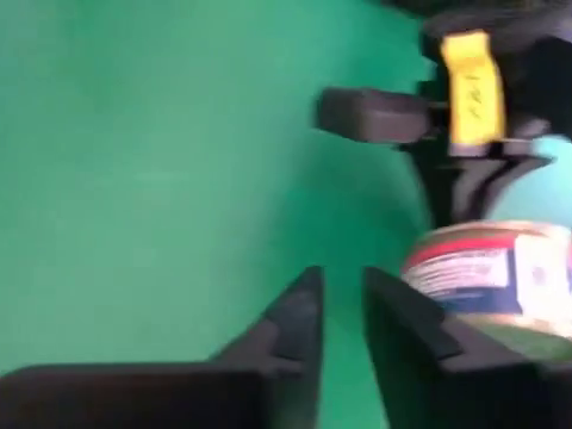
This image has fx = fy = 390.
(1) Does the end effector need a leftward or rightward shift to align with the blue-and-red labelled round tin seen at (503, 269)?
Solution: right
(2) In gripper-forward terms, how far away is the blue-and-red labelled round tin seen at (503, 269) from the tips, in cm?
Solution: 2.8 centimetres
